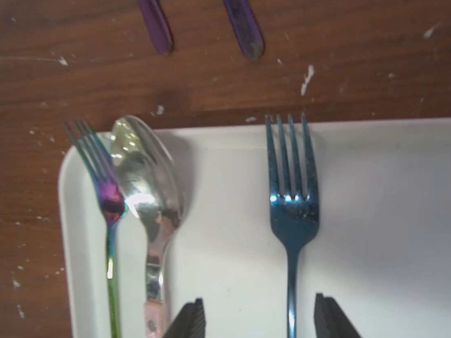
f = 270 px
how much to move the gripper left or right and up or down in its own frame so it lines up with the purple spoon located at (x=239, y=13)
left: 0.3 centimeters, then up: 8.8 centimeters
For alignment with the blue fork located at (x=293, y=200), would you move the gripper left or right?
right
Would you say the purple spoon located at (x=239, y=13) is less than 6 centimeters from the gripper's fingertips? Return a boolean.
false
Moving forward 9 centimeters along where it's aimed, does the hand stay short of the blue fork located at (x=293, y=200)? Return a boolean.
false
